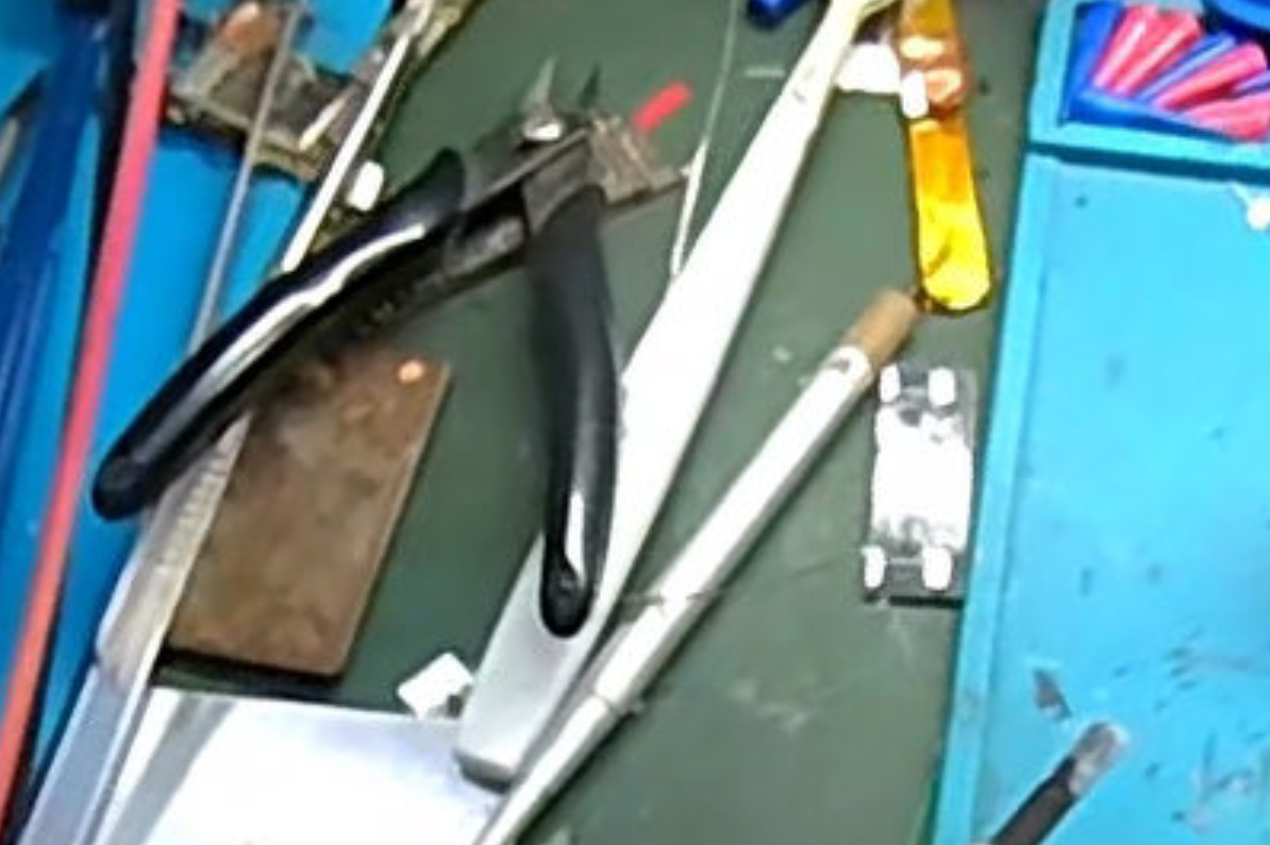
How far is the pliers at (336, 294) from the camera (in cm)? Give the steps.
Edges: (90, 487), (613, 487)
True size across the view ≈ 8.6 cm
Size in pixels = 613 − 90 = 523 px
Focal length ≈ 1940 px
Depth = focal length × true size / size in pixels = 1940 × 8.6 / 523 = 31.9 cm
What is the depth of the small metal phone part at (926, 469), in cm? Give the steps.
Edges: (932, 363), (911, 606)
True size across the view ≈ 4.0 cm
Size in pixels = √((932 − 911)² + (606 − 363)²) = 244 px
Depth = focal length × true size / size in pixels = 1940 × 4.0 / 244 = 31.8 cm
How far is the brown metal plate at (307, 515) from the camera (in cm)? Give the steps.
Edges: (374, 345), (261, 679)
True size across the view ≈ 5.7 cm
Size in pixels = √((374 − 261)² + (679 − 345)²) = 353 px
Depth = focal length × true size / size in pixels = 1940 × 5.7 / 353 = 31.3 cm
